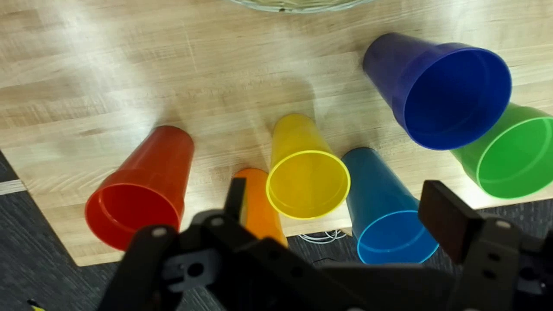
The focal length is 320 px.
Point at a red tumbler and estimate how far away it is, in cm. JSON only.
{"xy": [160, 172], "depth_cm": 32.8}
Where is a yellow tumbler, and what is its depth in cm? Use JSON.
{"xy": [309, 183], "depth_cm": 37.9}
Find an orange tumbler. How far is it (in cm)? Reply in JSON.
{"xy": [261, 211], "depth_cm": 36.7}
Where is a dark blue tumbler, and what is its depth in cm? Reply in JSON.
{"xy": [440, 95], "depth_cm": 31.8}
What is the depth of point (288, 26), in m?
0.367
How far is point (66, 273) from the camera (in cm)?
193.0
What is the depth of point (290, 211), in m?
0.346
